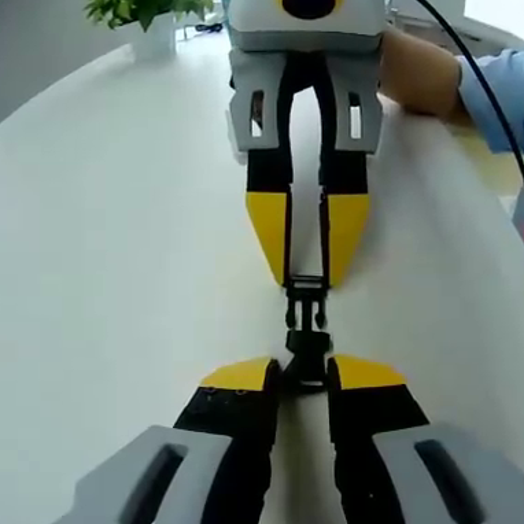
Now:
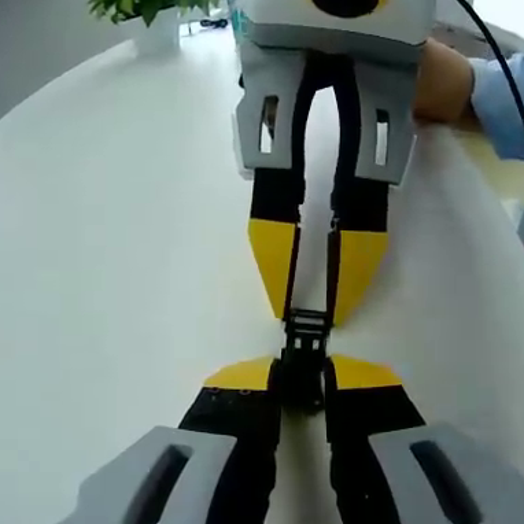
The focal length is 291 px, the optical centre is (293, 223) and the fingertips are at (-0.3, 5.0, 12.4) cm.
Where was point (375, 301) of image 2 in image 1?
[367, 267]
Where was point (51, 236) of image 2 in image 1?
[54, 232]
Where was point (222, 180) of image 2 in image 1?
[220, 175]
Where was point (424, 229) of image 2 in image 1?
[411, 208]
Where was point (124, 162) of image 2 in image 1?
[125, 160]
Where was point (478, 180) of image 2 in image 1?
[465, 164]
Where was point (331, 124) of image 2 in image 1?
[313, 118]
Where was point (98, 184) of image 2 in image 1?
[100, 182]
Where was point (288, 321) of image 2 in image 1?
[288, 287]
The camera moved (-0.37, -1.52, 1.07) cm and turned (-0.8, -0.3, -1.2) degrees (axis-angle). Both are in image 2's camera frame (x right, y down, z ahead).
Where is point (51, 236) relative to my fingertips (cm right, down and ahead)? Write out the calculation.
In image 1: (54, 232)
Lens distortion: too large to triangulate
Depth ≈ 18.1 cm
Right of the camera ≈ -20.4 cm
Down from the camera ≈ 1.1 cm
From the fingertips = (right, down, depth) − fingertips = (-20.4, 1.1, 18.1) − (-0.3, 5.0, 12.4) = (-20.1, -3.9, 5.7) cm
If I closed now, would that point be between the fingertips? no
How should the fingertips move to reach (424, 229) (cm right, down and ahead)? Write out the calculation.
In image 1: (411, 208)
Lens distortion: small
Without the rotation = (411, 208) rotated by (0.8, 0.3, 1.2) degrees = (413, 206)
Disparity in y = 206 − 229 = -23 px
Pixels from centre = 206 − 223 = -17 px
Depth = (focal length × move down − pixels from centre × move ahead) / disparity = (291 × (-1.52) − (-17) × 1.07) / (-23) = (-442.32 − (-18.19)) / (-23) = -424.13 / (-23) = 18.4 cm
Right of the camera ≈ 8.9 cm
Down from the camera ≈ 0.4 cm
From the fingertips = (right, down, depth) − fingertips = (8.9, 0.4, 18.4) − (-0.3, 5.0, 12.4) = (9.2, -4.6, 6.0) cm
If I closed now, would that point be between the fingertips? no
